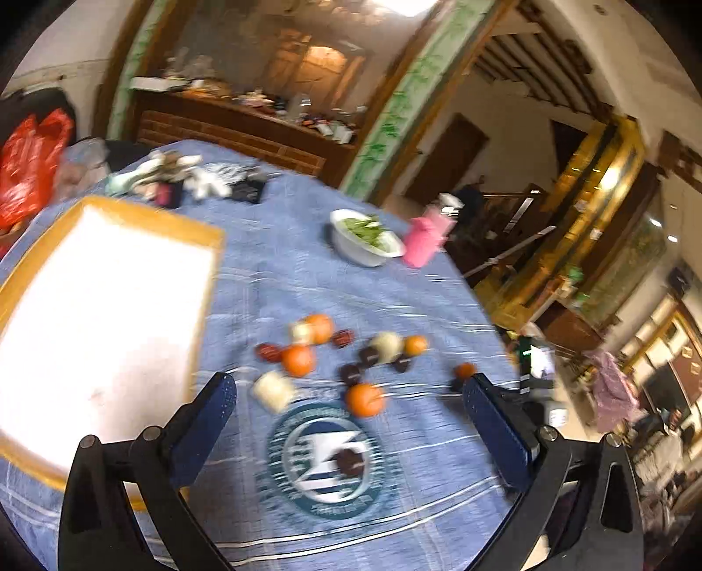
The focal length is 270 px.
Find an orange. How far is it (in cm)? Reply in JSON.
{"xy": [364, 399], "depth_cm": 25.0}
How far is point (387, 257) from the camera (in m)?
0.47
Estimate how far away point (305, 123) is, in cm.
108.9
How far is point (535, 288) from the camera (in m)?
1.79
